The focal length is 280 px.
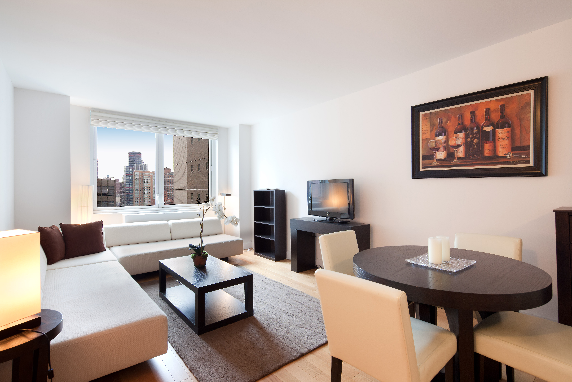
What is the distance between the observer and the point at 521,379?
1.77 meters

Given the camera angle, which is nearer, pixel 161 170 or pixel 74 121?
pixel 74 121

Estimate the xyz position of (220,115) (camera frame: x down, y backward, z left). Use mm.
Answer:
(-1342, -4918, 1165)

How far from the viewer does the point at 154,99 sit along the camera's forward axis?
13.1 feet

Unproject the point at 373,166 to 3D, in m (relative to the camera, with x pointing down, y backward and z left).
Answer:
(-0.32, -3.57, -1.13)

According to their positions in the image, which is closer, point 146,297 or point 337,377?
point 337,377

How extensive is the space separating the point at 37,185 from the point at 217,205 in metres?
2.61

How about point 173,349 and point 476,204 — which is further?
point 476,204

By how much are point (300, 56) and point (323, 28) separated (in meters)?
0.50

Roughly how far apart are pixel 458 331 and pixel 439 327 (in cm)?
15

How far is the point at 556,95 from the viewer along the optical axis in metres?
2.25

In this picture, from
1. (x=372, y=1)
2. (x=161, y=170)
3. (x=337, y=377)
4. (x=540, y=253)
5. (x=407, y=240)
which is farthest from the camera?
(x=161, y=170)

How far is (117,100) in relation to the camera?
4.07 meters

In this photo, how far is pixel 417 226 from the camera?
3117 millimetres

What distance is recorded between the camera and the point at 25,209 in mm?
3568

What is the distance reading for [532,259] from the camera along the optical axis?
2.38 m

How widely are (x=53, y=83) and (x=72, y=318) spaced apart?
119 inches

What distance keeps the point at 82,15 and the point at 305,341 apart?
119 inches

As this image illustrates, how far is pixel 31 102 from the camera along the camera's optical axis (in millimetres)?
3623

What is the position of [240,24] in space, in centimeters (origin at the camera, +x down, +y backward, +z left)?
(-133, -221, 37)

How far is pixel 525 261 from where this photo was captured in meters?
2.43

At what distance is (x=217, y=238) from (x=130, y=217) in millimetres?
1502

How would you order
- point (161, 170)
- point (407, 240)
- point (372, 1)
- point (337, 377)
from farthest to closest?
point (161, 170) → point (407, 240) → point (372, 1) → point (337, 377)
